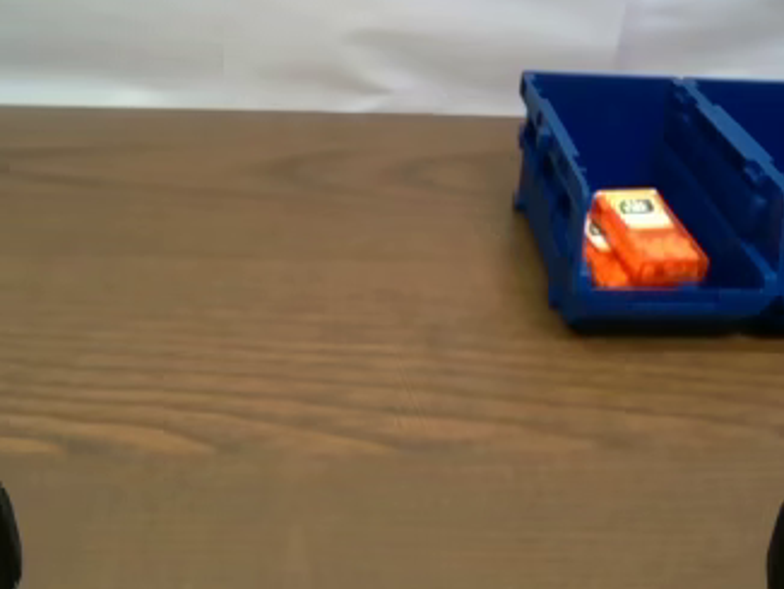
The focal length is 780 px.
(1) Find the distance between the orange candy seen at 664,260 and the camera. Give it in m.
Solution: Estimated at 0.374 m.
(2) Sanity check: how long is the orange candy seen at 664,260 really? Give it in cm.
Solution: About 6.0 cm, I think.
